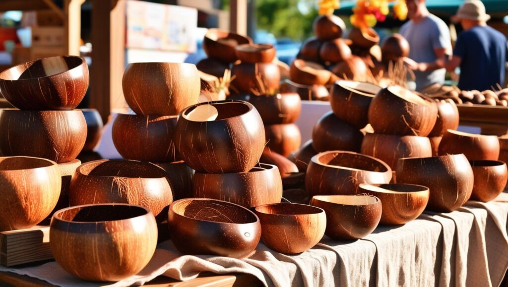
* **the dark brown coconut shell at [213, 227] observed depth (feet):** 3.8
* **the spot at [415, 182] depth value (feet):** 4.9
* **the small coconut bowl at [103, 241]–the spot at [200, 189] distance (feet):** 0.9
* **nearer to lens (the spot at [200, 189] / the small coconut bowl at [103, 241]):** small coconut bowl at [103, 241]
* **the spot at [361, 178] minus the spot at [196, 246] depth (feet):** 0.9
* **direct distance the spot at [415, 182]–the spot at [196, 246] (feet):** 1.7
